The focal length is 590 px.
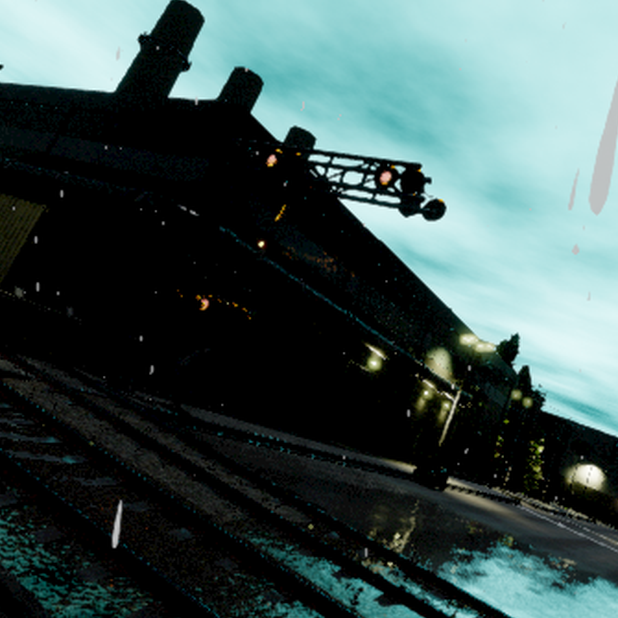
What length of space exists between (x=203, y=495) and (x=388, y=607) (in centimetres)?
399

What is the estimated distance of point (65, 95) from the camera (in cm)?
2944

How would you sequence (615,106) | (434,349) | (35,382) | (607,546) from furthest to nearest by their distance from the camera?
(607,546) → (434,349) → (35,382) → (615,106)

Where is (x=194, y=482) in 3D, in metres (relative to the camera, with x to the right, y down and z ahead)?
(-2.06, 3.23, 11.82)

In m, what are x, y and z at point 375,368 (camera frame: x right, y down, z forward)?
(4.24, 3.41, 35.53)

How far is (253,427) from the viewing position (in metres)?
24.5

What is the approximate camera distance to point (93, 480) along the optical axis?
932 cm

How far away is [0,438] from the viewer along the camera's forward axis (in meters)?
9.62

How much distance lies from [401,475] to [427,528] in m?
14.2

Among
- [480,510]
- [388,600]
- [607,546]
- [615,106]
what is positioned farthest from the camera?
[607,546]

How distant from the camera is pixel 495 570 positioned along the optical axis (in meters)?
16.2

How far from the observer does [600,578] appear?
2419 centimetres

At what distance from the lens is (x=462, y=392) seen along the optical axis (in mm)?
43455

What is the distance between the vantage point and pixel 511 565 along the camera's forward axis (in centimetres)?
1828

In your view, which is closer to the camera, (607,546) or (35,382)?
(35,382)

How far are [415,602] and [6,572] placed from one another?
18.7 feet

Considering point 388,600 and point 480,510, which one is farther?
point 480,510

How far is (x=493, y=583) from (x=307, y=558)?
6886 mm

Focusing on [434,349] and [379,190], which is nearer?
[379,190]

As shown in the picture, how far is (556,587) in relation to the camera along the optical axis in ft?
57.6

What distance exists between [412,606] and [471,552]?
956cm

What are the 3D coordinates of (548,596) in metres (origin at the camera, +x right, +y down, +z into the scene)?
(6.44, 7.54, 15.65)

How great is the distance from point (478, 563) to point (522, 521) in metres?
23.6
